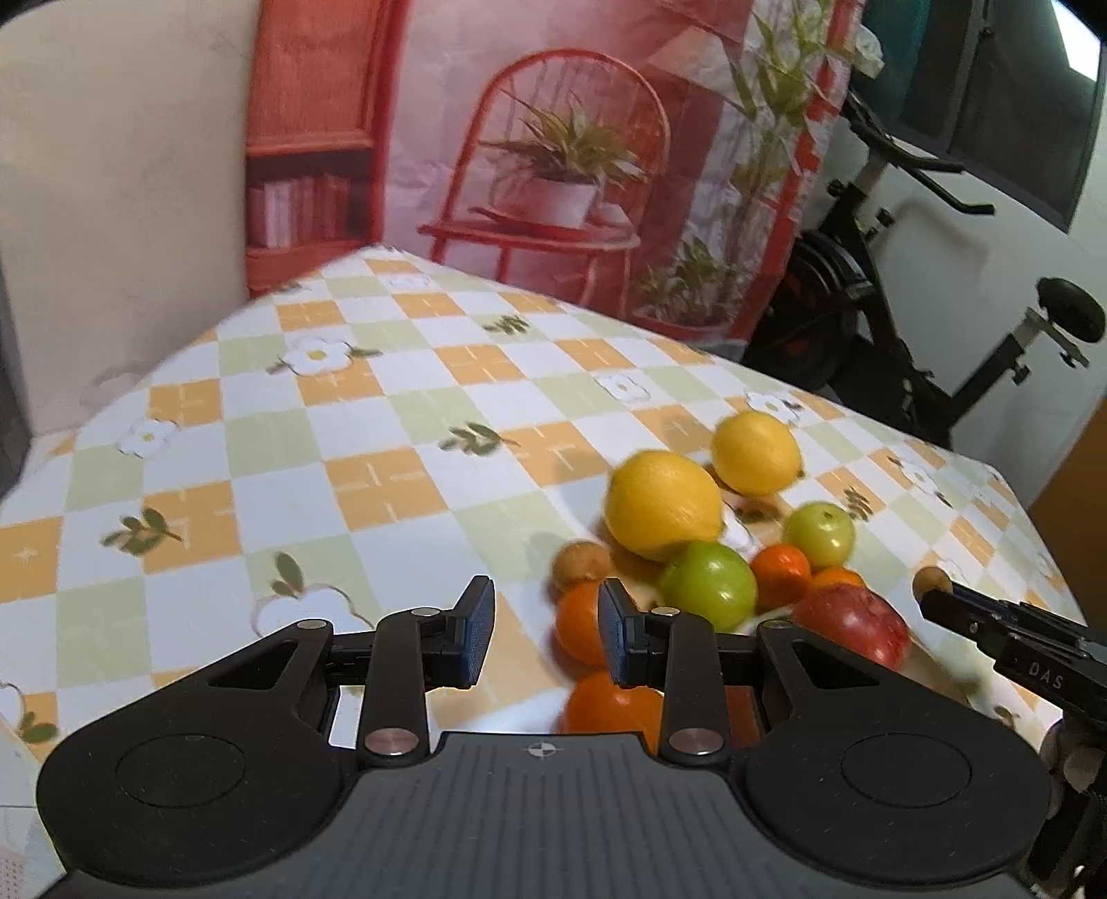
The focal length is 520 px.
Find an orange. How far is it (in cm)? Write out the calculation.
Pixel: (574, 626)
Edge pixels: (575, 585), (581, 662)
Span in pixels = sqrt((581 - 575)^2 + (662 - 585)^2) = 77 px
True span ≈ 3.3 cm
Distance from the camera = focal length * true span / span in pixels = 520 * 3.3 / 77 = 22.3 cm
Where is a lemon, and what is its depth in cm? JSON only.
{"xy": [663, 503], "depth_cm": 24.6}
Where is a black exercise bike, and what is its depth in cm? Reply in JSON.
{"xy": [804, 341], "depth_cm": 130.3}
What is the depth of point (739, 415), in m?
0.322
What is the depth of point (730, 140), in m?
0.894
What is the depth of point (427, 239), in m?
0.790
